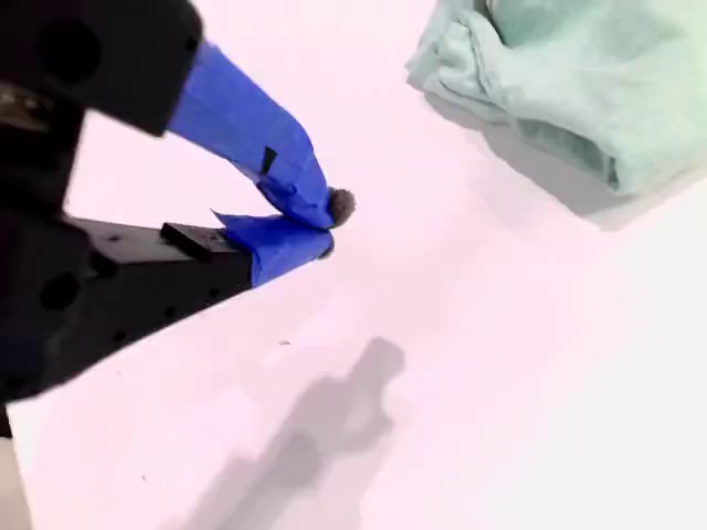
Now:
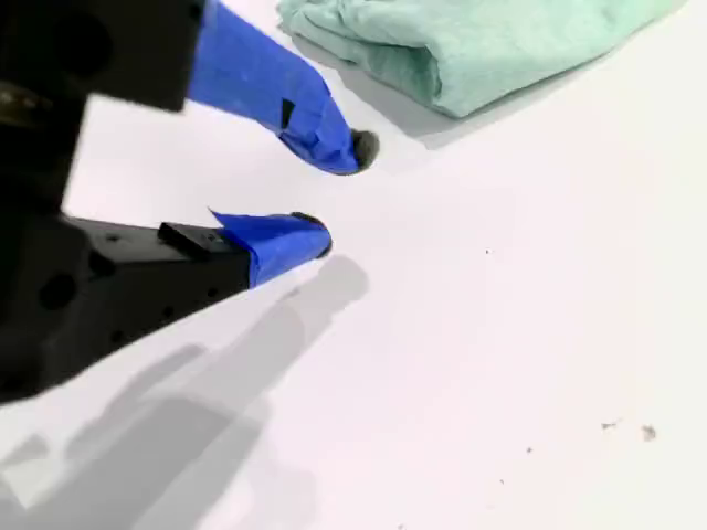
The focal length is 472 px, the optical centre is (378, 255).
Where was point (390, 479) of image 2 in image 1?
out of view
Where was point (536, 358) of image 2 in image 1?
out of view
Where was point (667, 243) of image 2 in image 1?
out of view
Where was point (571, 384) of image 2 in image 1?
out of view
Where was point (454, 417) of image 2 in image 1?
out of view
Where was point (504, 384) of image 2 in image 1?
out of view
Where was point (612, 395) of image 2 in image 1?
out of view
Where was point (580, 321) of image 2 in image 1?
out of view
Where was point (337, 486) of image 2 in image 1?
out of view
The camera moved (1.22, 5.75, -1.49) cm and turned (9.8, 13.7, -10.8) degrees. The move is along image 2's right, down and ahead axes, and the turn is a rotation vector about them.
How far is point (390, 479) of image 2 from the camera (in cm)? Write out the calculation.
In image 1: out of view, so can't triangulate
Depth ≈ 11.4 cm
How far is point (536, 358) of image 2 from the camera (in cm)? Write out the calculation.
In image 1: out of view, so can't triangulate
Depth ≈ 12.4 cm
